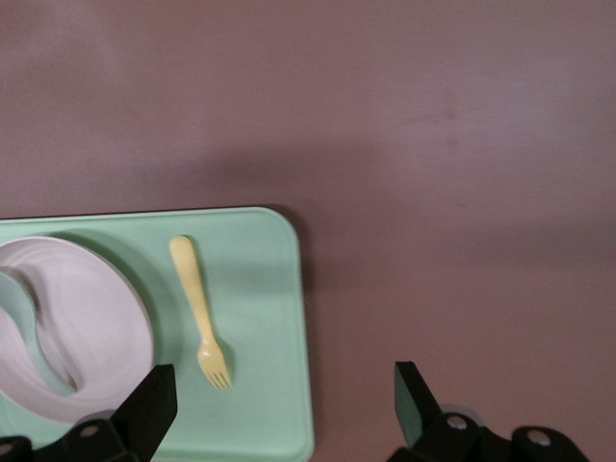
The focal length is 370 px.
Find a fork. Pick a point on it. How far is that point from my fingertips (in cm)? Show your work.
Where the fingertips would meet: at (285, 368), depth ≈ 16.4 cm
Fork: at (199, 311), depth ≈ 35.2 cm
Ahead = object depth − fingertip depth = 35.2 − 16.4 = 18.8 cm
Right of the fingertips ≈ -9.4 cm
Down from the fingertips ≈ 1.5 cm
Distance = √(ahead² + right² + down²) = √(18.8² + (-9.4)² + 1.5²) = 21.1 cm
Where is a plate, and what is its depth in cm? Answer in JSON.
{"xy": [86, 326], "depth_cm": 37.4}
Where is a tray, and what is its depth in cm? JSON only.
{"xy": [260, 289], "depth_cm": 34.1}
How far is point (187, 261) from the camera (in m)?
0.342
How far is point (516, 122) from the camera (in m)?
0.282
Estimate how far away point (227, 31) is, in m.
0.296
